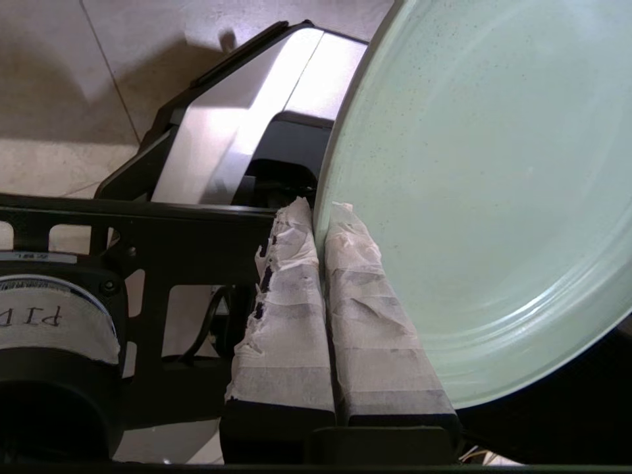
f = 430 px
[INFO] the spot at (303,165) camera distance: 51.0 centimetres
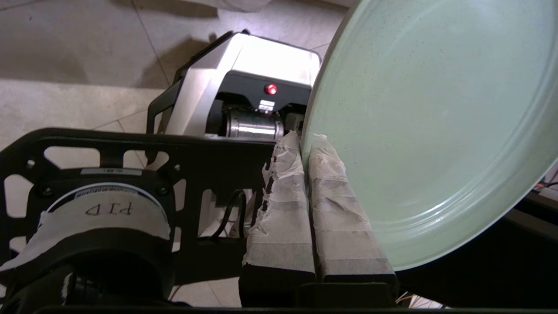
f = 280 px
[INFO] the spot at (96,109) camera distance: 82.2 centimetres
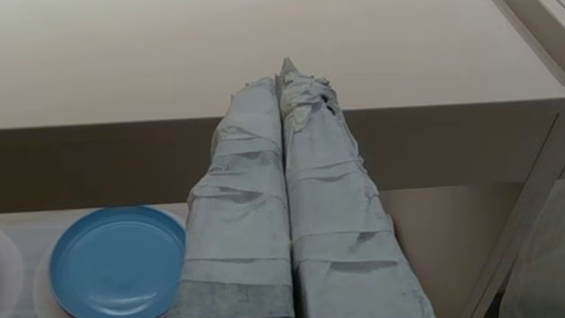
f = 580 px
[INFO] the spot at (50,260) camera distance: 75.1 centimetres
